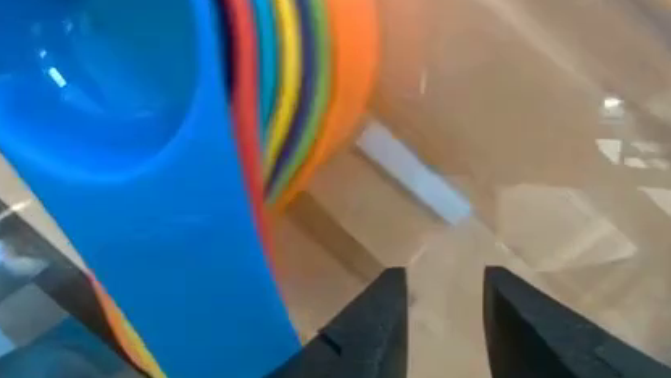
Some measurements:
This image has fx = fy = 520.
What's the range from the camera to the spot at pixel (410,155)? 16.8cm
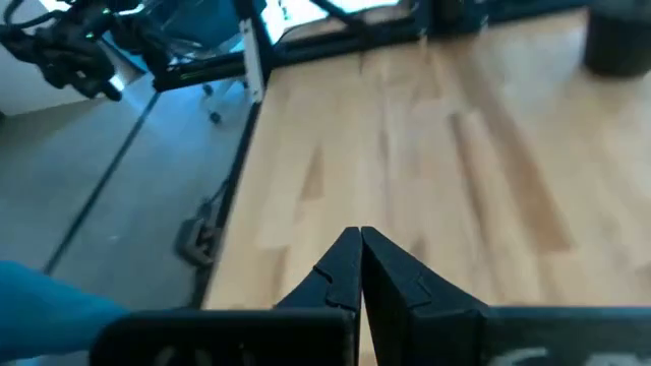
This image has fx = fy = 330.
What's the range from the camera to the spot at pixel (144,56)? 69.3cm
